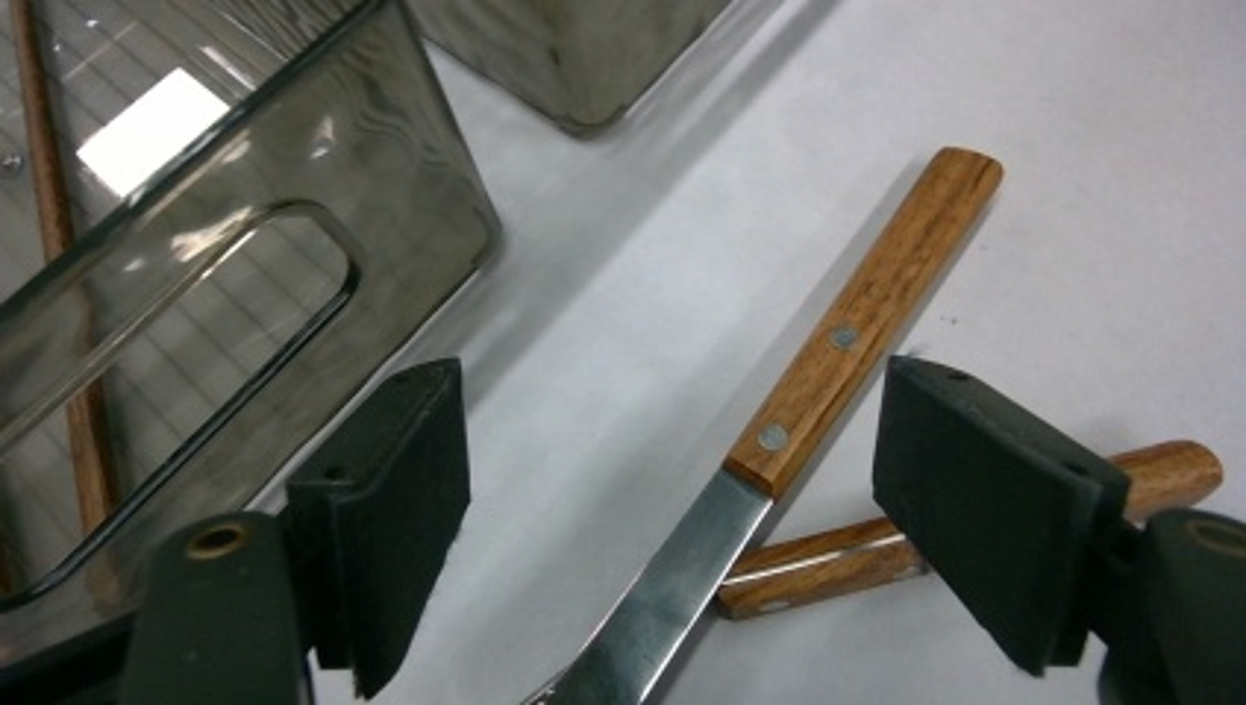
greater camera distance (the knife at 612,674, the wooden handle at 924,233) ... the wooden handle
